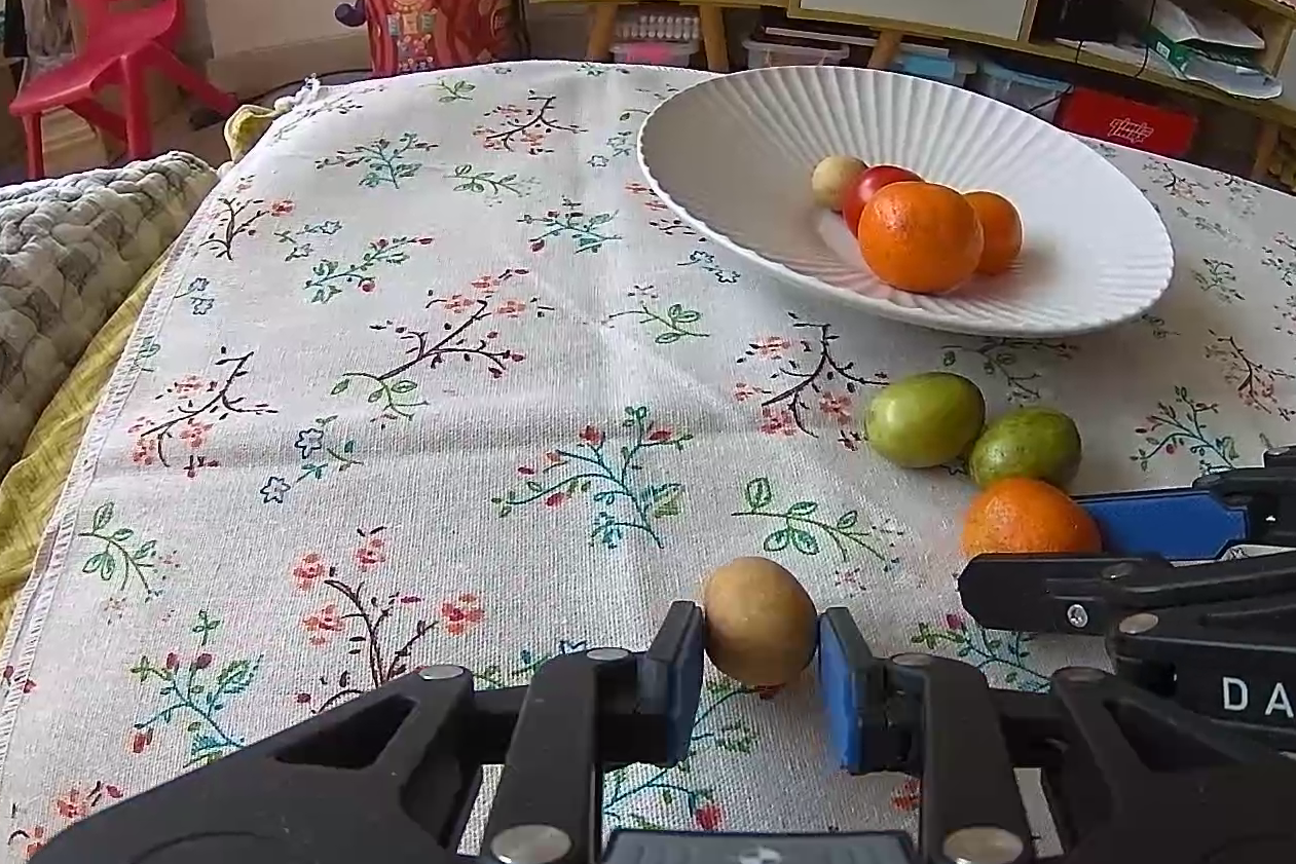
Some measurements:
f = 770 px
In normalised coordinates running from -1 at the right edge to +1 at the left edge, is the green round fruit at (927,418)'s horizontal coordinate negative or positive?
Negative
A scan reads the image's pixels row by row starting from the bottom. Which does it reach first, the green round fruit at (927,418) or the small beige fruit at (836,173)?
The green round fruit
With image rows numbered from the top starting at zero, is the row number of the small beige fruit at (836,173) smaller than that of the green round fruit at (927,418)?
Yes
